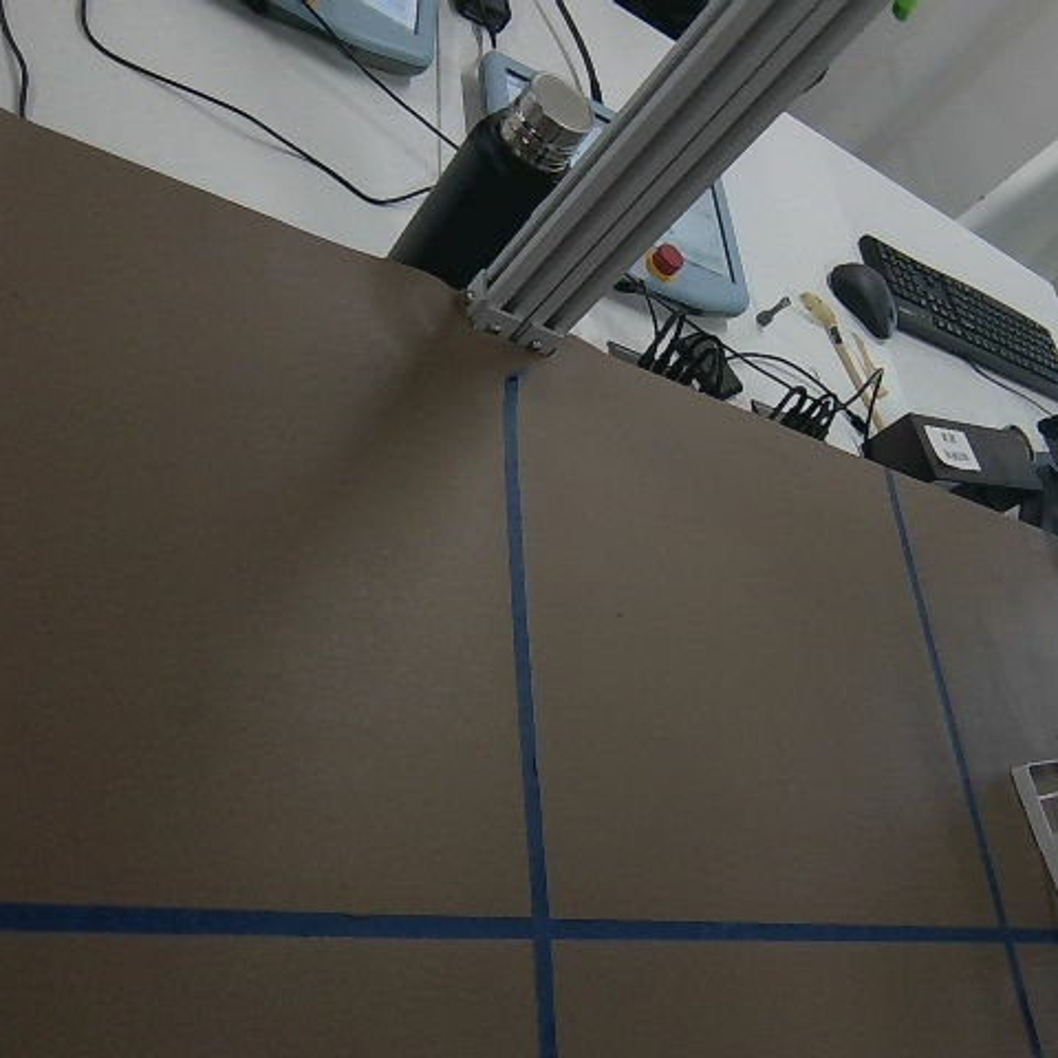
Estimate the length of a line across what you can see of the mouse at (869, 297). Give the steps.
Actual size: about 10.1 cm
Opposite edges: (838, 266), (896, 324)
Size in the image = sqrt((896 - 838)^2 + (324 - 266)^2) = 82 px
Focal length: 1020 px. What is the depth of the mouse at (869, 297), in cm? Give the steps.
Depth = focal length * actual size / size in the image = 1020 * 10.1 / 82 = 125.6 cm
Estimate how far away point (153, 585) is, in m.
0.47
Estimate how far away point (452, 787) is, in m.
0.51
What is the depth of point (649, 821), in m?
0.58
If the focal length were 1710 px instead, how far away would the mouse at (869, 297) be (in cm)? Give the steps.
Depth = focal length * actual size / size in the image = 1710 * 10.1 / 82 = 210.6 cm
